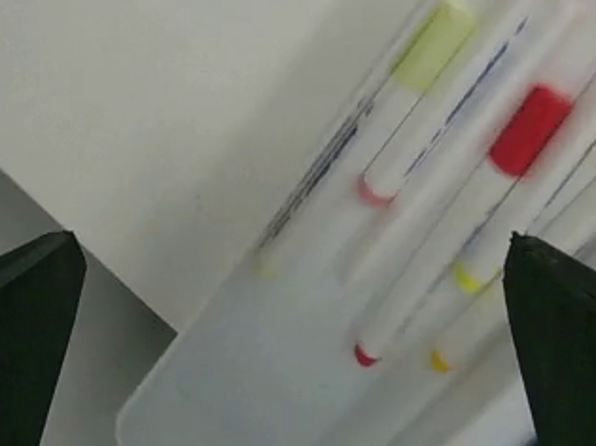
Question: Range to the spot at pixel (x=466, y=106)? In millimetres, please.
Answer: 241

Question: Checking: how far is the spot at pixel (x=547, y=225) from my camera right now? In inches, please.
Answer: 9.6

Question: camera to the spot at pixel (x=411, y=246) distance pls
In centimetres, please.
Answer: 26.7

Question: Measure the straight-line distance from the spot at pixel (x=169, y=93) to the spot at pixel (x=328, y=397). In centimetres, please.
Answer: 13.5

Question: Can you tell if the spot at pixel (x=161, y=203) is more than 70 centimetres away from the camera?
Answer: no

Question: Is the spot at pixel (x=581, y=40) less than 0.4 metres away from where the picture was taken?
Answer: yes

